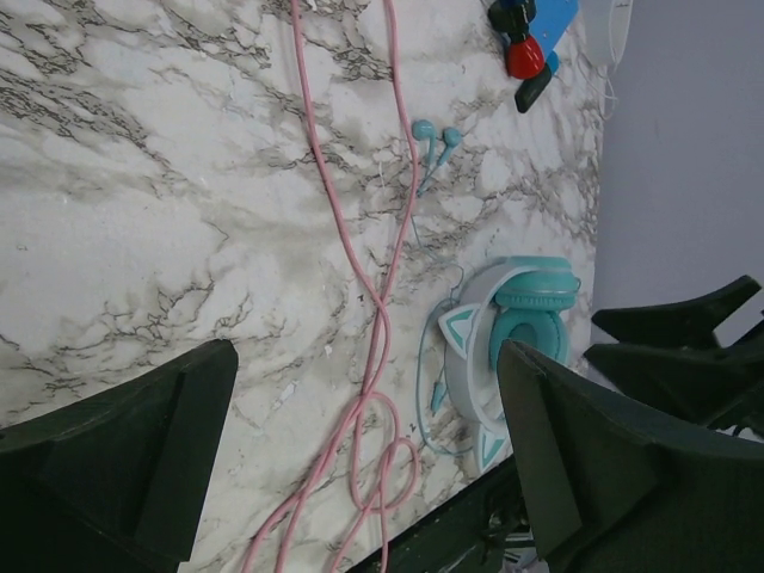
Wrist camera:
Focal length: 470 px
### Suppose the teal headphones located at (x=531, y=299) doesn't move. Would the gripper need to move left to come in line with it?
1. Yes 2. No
2

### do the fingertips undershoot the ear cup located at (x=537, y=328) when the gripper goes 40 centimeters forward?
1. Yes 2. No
2

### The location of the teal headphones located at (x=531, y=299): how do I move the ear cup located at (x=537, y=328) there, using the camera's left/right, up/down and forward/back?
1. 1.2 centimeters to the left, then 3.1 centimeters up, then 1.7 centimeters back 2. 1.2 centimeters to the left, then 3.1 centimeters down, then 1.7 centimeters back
1

